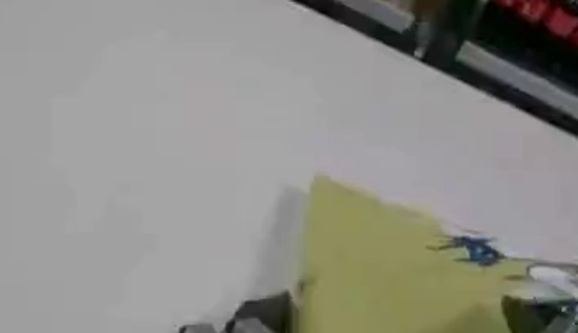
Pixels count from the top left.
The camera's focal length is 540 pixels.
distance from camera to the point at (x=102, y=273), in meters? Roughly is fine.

0.21 meters

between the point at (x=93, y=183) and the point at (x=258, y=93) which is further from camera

The point at (x=258, y=93)

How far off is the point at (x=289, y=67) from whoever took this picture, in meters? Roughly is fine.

0.43 meters

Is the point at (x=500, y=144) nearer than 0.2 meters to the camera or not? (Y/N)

N

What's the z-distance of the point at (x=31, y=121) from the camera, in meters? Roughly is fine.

0.26 meters

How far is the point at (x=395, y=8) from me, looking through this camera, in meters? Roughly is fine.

1.04 meters

